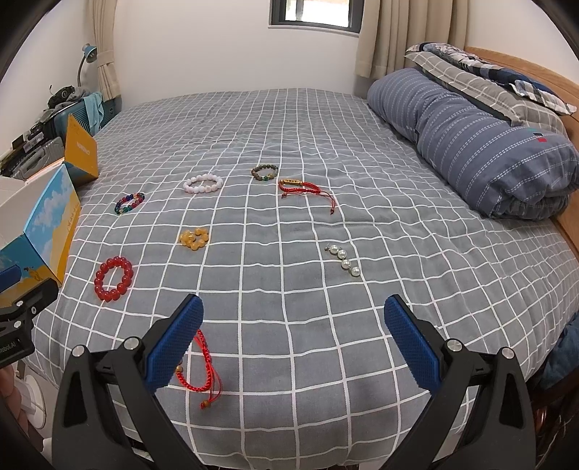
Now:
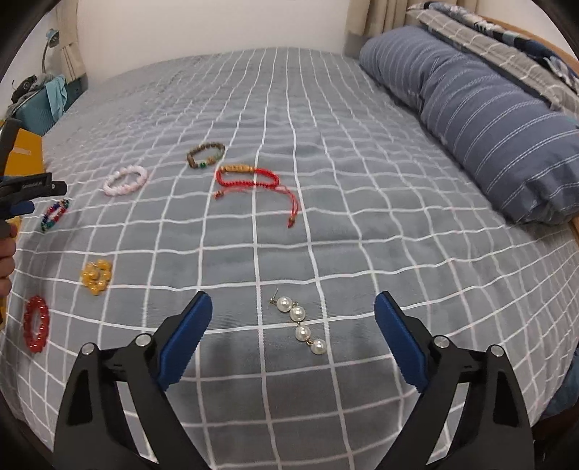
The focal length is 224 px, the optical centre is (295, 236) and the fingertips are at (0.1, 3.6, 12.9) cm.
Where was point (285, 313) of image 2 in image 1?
[334, 254]
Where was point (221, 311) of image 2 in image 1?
[296, 254]
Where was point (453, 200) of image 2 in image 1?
[436, 202]
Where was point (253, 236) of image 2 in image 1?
[311, 217]
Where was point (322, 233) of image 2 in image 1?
[351, 217]
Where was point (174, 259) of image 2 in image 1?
[259, 229]
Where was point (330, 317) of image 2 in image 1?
[361, 257]
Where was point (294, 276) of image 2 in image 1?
[337, 238]
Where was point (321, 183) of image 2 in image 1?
[347, 192]
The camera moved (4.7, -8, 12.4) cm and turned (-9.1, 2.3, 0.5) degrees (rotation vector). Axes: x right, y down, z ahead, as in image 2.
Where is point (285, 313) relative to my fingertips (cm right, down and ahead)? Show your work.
Match in image 1: (334, 254)
Lens distortion: small
Corrected for the turn = (334, 254) rotated by (9.1, -2.3, -0.5) degrees = (325, 218)
Shift in y = 218 − 313 = -95 px
Pixels from centre = 218 − 236 = -18 px
Depth = (focal length × move down − pixels from centre × move ahead) / shift = (224 × (-8) − (-18) × 12.4) / (-95) = (-1792 − (-223.2)) / (-95) = -1568.8 / (-95) = 16.5 cm
Right of the camera ≈ -0.8 cm
Down from the camera ≈ 5.9 cm
From the fingertips = (right, down, depth) − fingertips = (-0.8, 5.9, 16.5) − (0.1, 3.6, 12.9) = (-0.9, 2.3, 3.6) cm
If I closed now, would that point be between the fingertips? no
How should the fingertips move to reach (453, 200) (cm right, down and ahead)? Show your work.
Match in image 1: (436, 202)
Lens distortion: significant, but it mostly cancels in the depth
Corrected for the turn = (436, 202) rotated by (9.1, -2.3, -0.5) degrees = (428, 164)
Shift in y = 164 − 200 = -36 px
Pixels from centre = 164 − 236 = -72 px
Depth = (focal length × move down − pixels from centre × move ahead) / shift = (224 × (-8) − (-72) × 12.4) / (-36) = (-1792 − (-892.8)) / (-36) = -899.2 / (-36) = 25.0 cm
Right of the camera ≈ 21.9 cm
Down from the camera ≈ -4.9 cm
From the fingertips = (right, down, depth) − fingertips = (21.9, -4.9, 25.0) − (0.1, 3.6, 12.9) = (21.8, -8.5, 12.1) cm
If I closed now, would that point be between the fingertips? no
